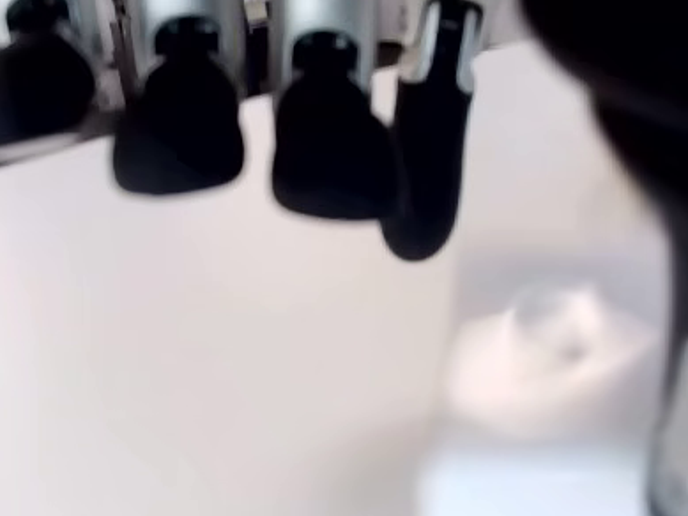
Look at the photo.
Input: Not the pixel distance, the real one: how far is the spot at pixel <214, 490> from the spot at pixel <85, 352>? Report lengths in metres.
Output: 0.088m
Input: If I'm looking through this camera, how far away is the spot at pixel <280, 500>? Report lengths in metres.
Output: 0.142m
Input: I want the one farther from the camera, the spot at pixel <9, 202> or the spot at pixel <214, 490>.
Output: The spot at pixel <9, 202>
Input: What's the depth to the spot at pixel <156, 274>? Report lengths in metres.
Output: 0.268m
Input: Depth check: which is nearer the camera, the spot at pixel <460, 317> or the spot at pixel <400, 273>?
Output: The spot at pixel <460, 317>
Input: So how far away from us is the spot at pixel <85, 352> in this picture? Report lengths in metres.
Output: 0.215m
